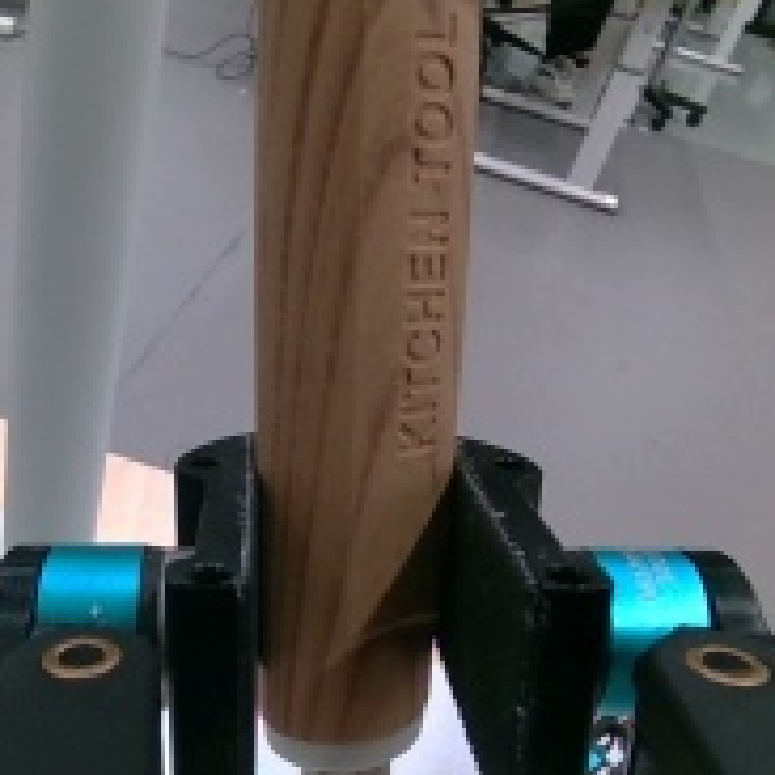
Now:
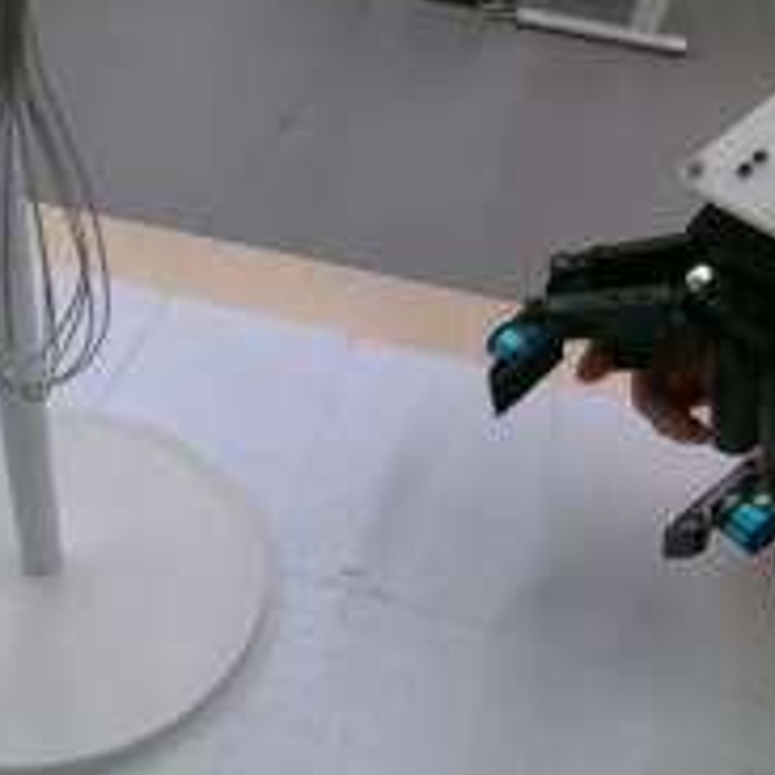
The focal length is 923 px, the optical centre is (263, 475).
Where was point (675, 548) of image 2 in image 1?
out of view
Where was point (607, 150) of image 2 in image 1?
[546, 303]
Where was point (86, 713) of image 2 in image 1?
out of view
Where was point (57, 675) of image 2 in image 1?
out of view
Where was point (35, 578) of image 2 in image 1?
out of view
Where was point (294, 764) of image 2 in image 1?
out of view
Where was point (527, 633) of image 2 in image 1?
out of view
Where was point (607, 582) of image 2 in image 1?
out of view
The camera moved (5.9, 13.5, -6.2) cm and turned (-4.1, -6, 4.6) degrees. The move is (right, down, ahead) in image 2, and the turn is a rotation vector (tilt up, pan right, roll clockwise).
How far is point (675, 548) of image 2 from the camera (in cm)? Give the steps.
In image 1: out of view, so can't triangulate
Depth ≈ 31.7 cm
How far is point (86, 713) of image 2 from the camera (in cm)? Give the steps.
In image 1: out of view, so can't triangulate
Depth ≈ 37.3 cm
